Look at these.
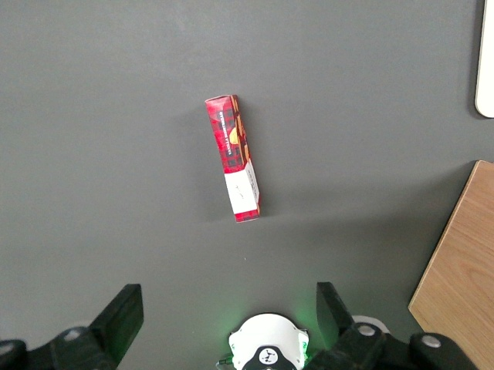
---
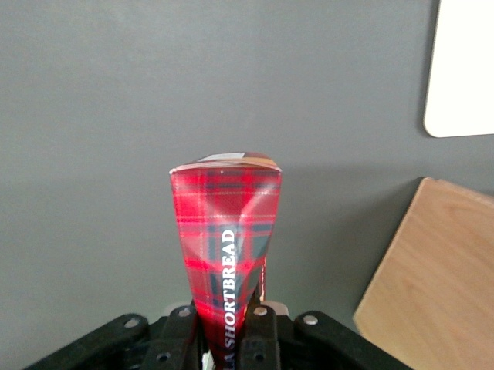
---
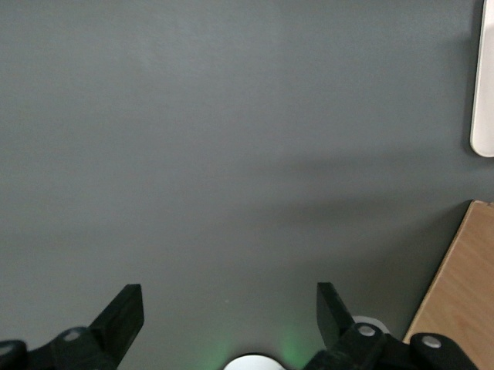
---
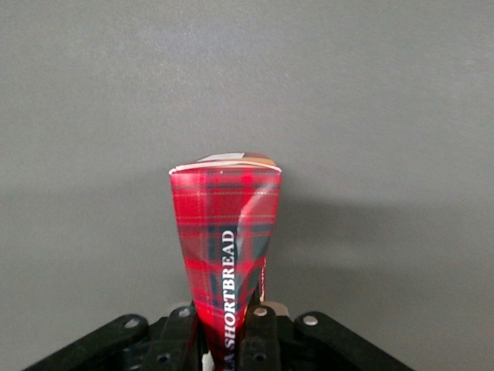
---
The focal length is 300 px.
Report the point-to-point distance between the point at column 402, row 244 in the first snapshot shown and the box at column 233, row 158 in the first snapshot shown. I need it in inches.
16.4

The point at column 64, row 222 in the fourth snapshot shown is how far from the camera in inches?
9.4

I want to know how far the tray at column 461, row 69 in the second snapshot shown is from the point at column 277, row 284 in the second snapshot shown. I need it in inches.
21.1

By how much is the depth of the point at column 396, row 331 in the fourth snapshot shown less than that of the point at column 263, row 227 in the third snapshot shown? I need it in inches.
12.4

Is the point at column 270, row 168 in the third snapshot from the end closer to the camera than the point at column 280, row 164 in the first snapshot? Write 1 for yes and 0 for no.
1

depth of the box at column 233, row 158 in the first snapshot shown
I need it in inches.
19.2

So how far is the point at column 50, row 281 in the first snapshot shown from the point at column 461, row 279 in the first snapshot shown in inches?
34.1

